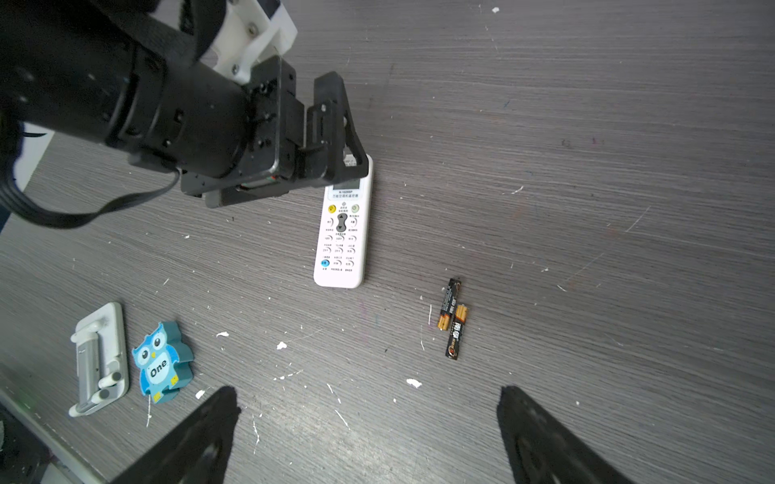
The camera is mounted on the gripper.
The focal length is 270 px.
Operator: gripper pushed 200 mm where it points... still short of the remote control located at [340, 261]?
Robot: No.
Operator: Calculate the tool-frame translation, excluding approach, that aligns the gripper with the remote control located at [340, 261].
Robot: You'd move 26 mm left and 43 mm down.
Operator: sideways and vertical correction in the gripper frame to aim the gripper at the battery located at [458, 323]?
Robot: Move the gripper 78 mm right and 73 mm down.
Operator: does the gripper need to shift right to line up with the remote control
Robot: No.
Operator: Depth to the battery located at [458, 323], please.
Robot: 231 mm from the camera.
